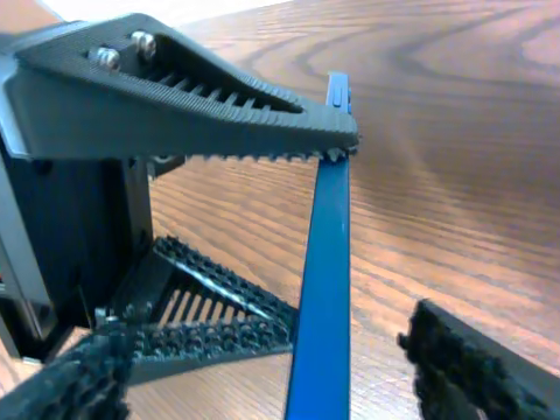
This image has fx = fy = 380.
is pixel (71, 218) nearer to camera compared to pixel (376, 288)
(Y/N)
Y
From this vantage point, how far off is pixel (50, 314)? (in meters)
0.122 m
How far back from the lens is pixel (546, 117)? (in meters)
0.279 m
